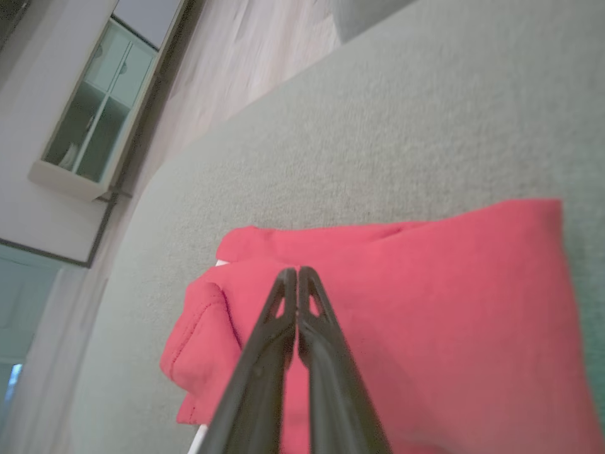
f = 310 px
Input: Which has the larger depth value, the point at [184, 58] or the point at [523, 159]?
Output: point at [184, 58]
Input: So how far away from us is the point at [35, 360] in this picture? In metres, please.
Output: 2.20
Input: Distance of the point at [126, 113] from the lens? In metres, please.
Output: 1.92
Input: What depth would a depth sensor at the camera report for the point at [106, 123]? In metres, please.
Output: 1.90
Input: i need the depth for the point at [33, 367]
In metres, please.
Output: 2.19
